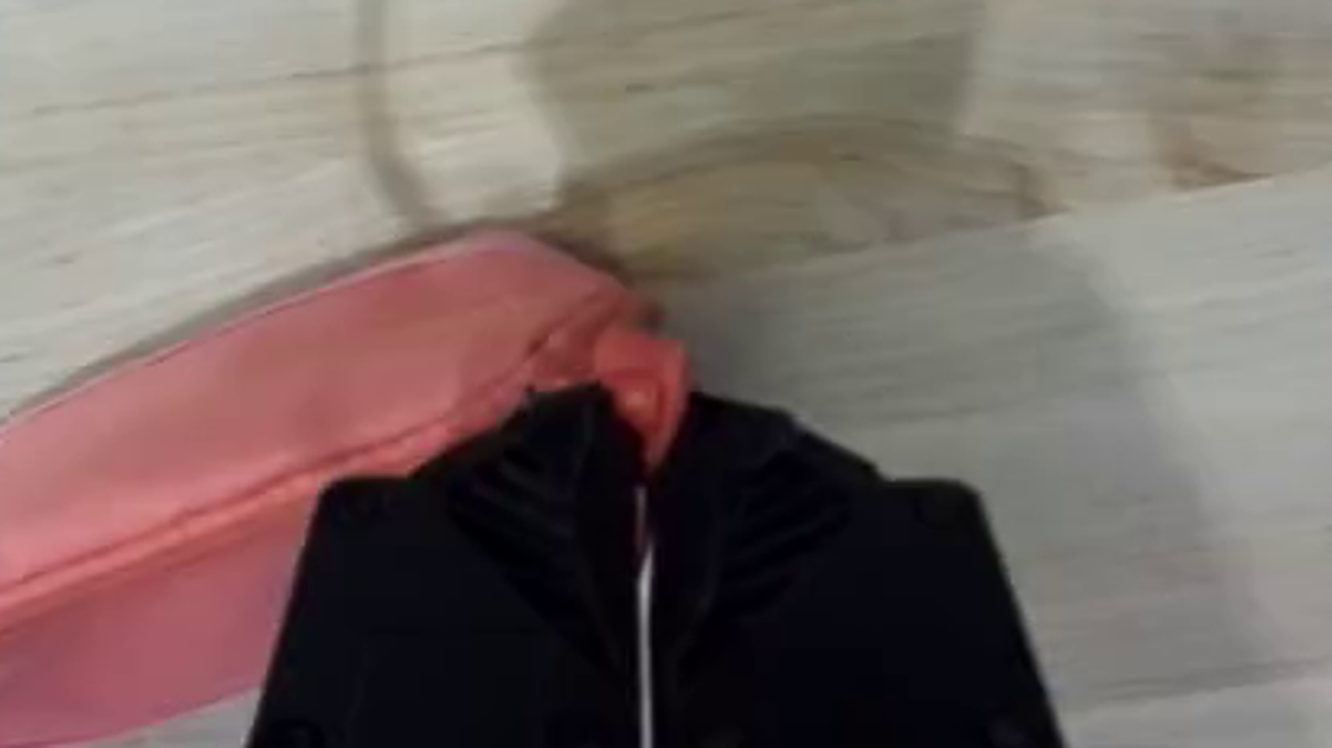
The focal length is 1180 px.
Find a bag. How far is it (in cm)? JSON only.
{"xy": [178, 547], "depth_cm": 22.5}
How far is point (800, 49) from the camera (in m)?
0.267
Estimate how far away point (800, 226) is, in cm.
27.9
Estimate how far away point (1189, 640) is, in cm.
30.9
